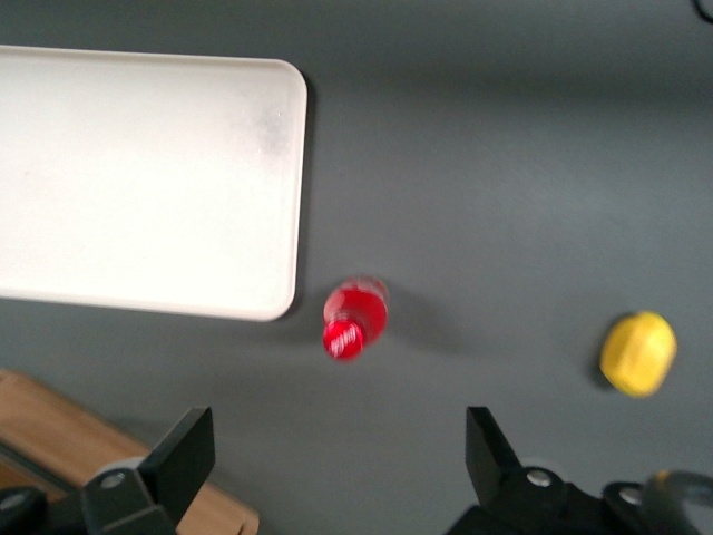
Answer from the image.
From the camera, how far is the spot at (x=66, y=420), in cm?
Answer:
46.2 centimetres
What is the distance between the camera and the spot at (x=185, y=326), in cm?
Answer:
47.1 centimetres
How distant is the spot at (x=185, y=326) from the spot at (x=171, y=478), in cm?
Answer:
38.8 centimetres
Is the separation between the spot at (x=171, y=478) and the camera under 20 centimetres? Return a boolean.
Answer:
true
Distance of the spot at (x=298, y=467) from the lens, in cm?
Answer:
47.6 centimetres
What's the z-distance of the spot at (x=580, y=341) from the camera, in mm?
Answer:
452 millimetres
